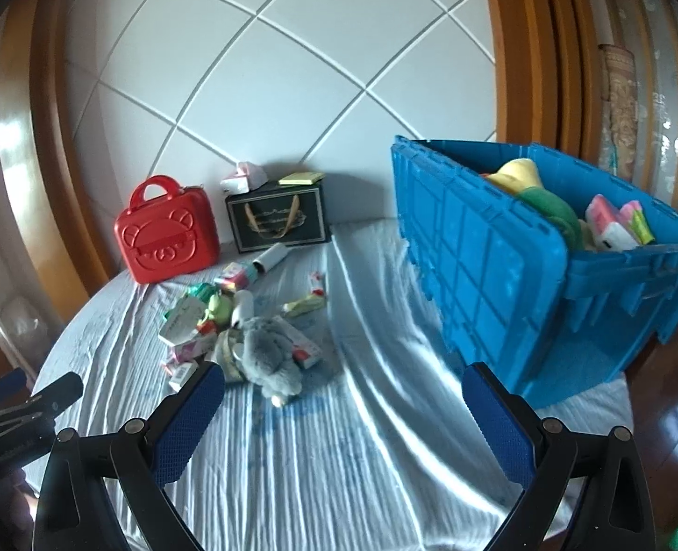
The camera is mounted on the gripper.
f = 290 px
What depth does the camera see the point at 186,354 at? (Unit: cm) 45.1 cm
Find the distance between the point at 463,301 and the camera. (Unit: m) 0.302 m
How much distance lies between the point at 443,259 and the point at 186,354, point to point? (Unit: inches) 17.7 in
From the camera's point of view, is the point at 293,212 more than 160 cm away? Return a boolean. false
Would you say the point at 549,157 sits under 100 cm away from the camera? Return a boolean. true
